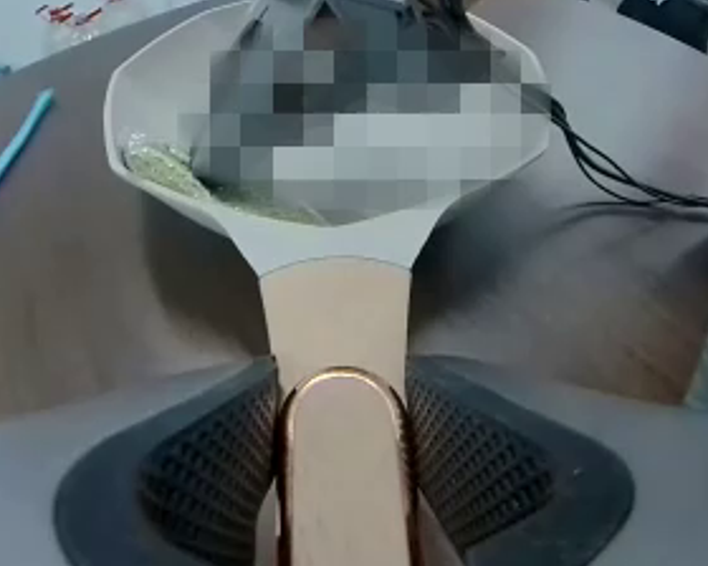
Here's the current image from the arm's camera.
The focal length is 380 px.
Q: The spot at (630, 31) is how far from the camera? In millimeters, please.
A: about 460 mm
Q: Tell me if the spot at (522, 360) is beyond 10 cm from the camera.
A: yes
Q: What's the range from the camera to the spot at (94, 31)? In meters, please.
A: about 1.323 m
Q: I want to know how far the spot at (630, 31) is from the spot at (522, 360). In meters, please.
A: about 0.619 m
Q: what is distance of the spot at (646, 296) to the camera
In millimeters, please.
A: about 230 mm
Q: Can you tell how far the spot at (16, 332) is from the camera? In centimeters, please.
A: about 21.4 cm
